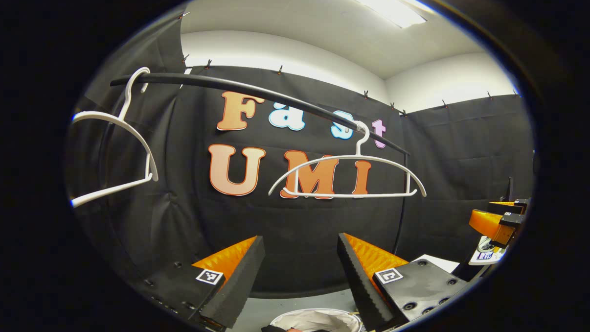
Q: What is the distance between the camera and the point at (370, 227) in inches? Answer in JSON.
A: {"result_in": 35.7}
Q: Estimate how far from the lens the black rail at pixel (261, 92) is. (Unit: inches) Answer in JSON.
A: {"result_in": 7.8}
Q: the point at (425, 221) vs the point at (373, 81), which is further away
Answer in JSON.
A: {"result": "point at (373, 81)"}
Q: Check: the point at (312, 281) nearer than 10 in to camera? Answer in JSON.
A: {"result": false}
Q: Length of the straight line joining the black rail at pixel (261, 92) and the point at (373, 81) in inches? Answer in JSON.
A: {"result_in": 84.9}
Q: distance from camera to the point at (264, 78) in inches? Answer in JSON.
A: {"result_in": 35.9}
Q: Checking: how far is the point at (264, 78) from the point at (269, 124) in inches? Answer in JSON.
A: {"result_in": 16.5}
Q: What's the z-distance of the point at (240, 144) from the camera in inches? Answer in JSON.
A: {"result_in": 32.5}
